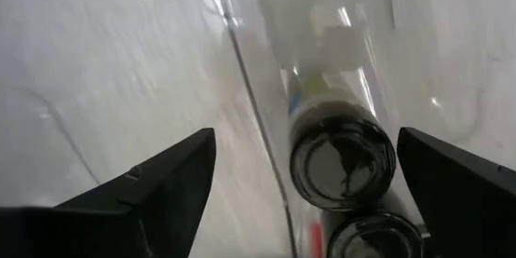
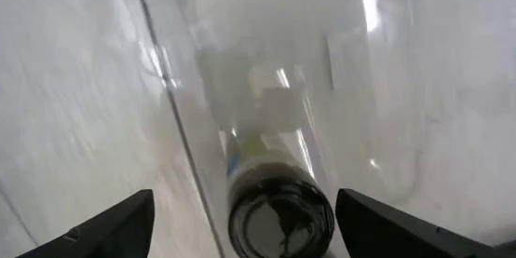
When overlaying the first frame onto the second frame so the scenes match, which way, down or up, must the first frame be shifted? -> down
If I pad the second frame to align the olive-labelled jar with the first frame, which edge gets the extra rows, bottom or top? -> bottom
